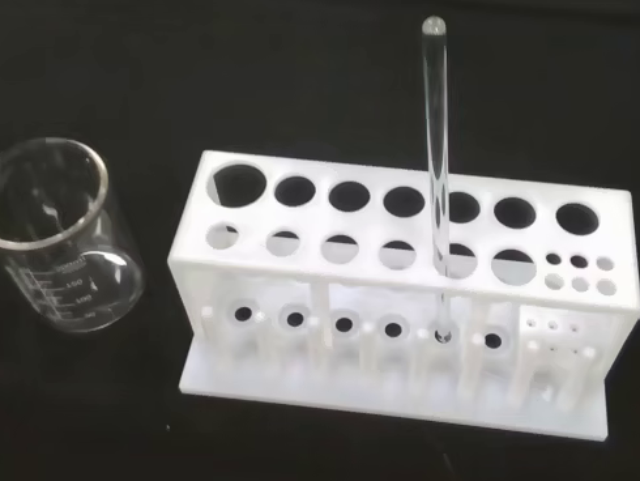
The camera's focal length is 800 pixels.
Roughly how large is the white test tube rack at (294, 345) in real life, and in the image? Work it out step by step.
Real span ≈ 22.5 cm
Edges: (172, 272), (638, 318)
Span in the image = √((638 - 172)² + (318 - 272)²) = 468 px
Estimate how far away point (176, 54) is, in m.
0.594
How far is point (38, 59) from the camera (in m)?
0.586
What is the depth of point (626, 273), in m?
0.384
